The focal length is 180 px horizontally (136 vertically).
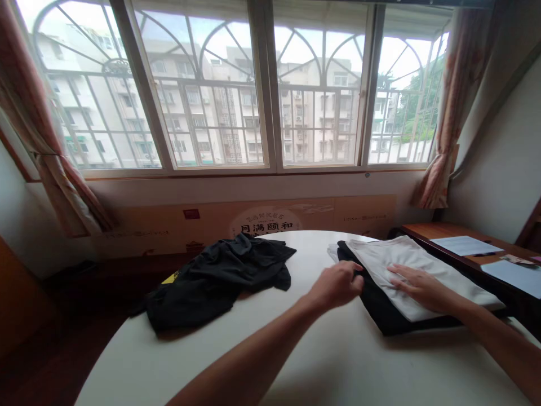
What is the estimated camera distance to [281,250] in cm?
59.7

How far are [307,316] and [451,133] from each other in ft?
6.075

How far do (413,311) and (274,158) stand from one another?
4.241ft

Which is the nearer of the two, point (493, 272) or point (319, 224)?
point (493, 272)

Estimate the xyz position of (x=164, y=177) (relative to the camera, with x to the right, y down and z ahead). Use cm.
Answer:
(-73.2, -23.4, 140.6)

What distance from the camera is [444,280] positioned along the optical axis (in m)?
0.355

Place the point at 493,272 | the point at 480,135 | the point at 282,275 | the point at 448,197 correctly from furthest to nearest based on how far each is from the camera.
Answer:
the point at 448,197 > the point at 480,135 > the point at 493,272 > the point at 282,275

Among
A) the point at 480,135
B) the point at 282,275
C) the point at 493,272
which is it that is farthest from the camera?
the point at 480,135

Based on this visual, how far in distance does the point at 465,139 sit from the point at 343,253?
1.741 m

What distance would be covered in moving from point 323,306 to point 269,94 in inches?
58.58

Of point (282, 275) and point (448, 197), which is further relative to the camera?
point (448, 197)

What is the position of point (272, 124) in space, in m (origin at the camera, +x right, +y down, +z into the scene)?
(0.023, -0.726, 1.269)

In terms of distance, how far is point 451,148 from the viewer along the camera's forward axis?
1225 mm

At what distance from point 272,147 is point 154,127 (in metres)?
0.737

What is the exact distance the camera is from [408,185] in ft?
4.849

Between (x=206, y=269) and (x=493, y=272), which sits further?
(x=493, y=272)

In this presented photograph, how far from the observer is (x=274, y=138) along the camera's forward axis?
51.64 inches

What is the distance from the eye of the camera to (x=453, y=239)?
1010 mm

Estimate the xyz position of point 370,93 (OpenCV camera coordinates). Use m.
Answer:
(0.725, -1.050, 1.212)

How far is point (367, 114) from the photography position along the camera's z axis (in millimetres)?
1262

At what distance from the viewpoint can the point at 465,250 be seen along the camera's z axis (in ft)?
2.867

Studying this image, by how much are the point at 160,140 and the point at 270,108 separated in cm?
77.2

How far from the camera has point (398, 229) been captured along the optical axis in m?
1.345
